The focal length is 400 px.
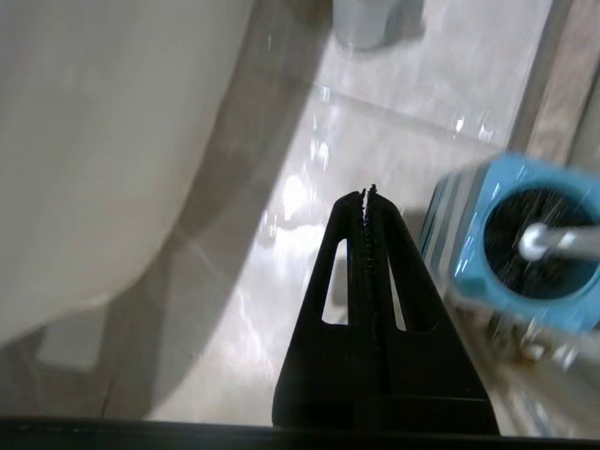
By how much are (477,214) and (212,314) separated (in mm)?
304

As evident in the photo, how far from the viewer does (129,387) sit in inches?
18.25

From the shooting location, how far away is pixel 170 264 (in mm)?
448

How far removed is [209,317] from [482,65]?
1.306 feet

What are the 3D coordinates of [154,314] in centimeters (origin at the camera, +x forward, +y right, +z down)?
(45.4, -16.3, 9.9)

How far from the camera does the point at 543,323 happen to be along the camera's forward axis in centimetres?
25.7

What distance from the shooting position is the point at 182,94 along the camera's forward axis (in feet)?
1.13

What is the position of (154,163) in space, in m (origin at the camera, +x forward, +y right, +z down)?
(0.343, -0.122, -0.052)

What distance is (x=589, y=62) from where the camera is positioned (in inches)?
13.75

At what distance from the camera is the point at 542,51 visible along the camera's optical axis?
0.39 m

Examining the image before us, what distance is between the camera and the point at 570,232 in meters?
0.22

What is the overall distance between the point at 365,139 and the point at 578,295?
0.25m

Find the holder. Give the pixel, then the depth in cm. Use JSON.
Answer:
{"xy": [536, 244], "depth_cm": 24.8}

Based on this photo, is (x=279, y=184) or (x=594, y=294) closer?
(x=594, y=294)

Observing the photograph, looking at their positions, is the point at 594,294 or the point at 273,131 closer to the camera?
the point at 594,294

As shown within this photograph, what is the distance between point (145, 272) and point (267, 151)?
18.9cm

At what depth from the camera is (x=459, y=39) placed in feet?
1.35
